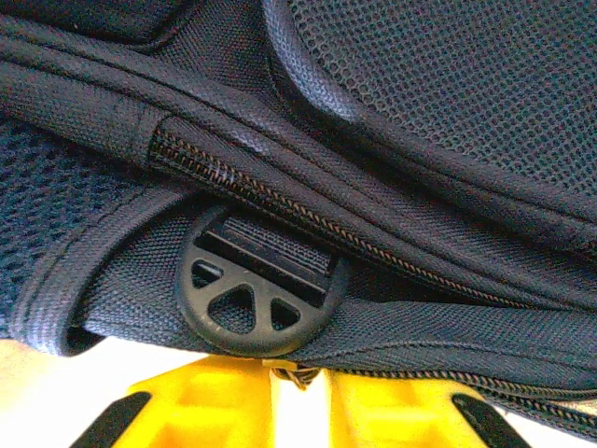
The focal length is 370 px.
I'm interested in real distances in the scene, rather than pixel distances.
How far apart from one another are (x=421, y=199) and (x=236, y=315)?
0.166 feet

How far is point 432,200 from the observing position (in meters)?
0.09

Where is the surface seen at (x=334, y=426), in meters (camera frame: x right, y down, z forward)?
(0.007, 0.039, 0.070)

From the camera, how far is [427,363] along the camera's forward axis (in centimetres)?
7.1

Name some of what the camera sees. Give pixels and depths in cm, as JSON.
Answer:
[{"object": "round black plastic buckle", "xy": [253, 294], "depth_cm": 7.1}]

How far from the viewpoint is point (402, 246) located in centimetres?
8.2

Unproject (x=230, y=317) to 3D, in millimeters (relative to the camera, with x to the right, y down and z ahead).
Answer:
(-13, 18, 71)

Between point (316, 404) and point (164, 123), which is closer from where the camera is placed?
point (164, 123)

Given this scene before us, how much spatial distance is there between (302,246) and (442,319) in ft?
0.11

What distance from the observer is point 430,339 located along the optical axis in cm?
7.5

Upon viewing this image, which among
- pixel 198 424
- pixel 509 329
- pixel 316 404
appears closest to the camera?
pixel 198 424

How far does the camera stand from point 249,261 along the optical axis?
7.5 cm

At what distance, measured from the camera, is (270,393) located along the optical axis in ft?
0.23

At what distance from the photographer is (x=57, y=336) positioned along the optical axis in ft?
0.23

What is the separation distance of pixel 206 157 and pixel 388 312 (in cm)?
5.1

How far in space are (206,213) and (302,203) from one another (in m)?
0.02

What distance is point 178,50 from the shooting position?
0.09 meters
